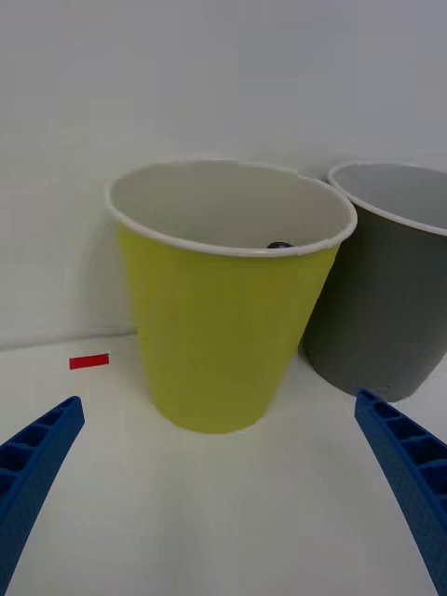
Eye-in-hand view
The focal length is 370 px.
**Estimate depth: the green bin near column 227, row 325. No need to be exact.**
around 11 inches

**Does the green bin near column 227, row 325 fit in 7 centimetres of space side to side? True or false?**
false

